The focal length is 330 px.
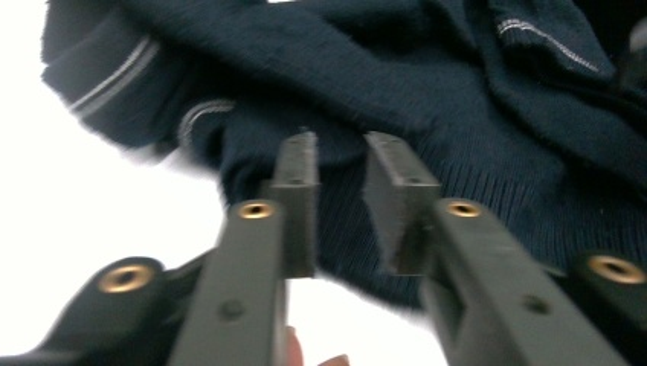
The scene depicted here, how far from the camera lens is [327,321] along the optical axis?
130 mm

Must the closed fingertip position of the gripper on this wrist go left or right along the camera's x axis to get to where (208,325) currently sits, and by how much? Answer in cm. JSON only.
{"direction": "left", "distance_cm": 2.1}

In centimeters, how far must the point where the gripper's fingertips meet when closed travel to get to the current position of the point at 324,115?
4.3

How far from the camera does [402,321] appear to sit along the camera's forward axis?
0.429 feet

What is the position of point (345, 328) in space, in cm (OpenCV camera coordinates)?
(0.8, 5.6, 12.8)

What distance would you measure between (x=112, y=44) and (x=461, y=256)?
6.23 inches

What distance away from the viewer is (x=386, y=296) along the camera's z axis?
13.2 centimetres

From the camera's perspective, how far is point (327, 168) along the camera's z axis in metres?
0.13

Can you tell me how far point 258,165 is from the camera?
0.430ft

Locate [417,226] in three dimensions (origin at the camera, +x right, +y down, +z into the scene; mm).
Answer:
(23, 11, 81)

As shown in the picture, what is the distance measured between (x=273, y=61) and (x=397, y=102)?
5.4 cm

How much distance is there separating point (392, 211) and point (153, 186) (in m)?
0.13

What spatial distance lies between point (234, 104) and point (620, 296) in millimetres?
147

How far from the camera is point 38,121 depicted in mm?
194

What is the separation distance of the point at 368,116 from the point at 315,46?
4.2 cm

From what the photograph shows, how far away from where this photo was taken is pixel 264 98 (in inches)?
5.98

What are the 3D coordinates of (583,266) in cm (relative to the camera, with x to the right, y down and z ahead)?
(5.1, 1.6, 6.4)

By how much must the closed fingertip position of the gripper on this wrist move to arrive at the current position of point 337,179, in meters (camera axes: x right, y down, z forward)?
(0.001, 0.003, 0.024)

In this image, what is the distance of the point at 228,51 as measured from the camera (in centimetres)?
13.2

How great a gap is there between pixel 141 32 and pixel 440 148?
0.14 metres

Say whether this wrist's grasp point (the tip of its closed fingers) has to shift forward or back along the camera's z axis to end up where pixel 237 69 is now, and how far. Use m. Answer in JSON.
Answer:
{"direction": "forward", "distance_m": 0.029}

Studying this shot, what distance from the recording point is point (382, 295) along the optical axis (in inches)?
5.23
